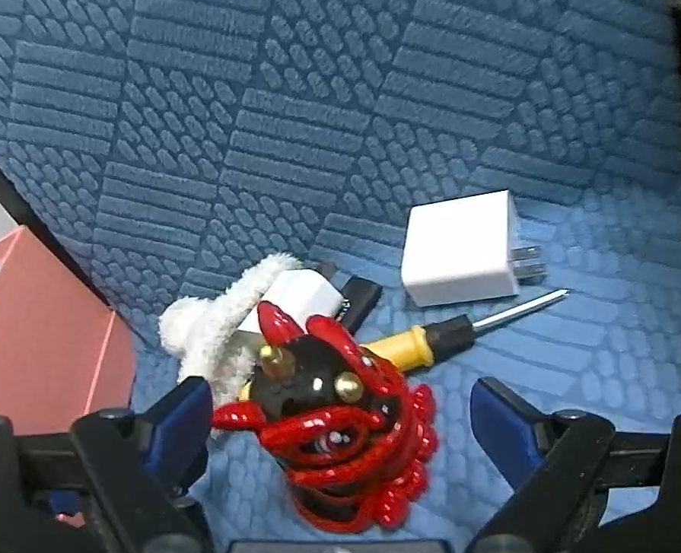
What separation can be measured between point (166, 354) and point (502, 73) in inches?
9.56

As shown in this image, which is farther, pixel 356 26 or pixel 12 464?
pixel 356 26

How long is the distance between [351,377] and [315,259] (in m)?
0.131

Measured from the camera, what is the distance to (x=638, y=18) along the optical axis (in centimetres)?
19.2

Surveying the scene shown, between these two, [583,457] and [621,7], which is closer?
[583,457]

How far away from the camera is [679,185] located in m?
0.236

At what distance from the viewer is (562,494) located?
0.069 metres

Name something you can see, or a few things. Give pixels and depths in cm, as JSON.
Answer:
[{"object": "blue chair seat", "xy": [597, 315], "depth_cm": 21.5}, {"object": "red figurine", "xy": [342, 429], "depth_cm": 17.4}]

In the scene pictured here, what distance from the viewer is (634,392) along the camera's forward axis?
18.8 centimetres

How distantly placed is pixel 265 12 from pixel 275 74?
2.8 centimetres

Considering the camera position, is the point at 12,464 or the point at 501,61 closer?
the point at 12,464

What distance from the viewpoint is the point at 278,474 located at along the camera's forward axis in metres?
0.241

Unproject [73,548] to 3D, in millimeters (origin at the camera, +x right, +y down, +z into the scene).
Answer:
(-30, 31, 54)

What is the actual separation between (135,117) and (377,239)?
0.446ft

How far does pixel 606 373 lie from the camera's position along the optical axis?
7.81 inches

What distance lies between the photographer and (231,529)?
0.759ft

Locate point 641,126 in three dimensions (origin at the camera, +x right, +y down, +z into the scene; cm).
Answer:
(13.7, -6.7, 22.4)

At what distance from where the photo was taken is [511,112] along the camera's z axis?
234mm
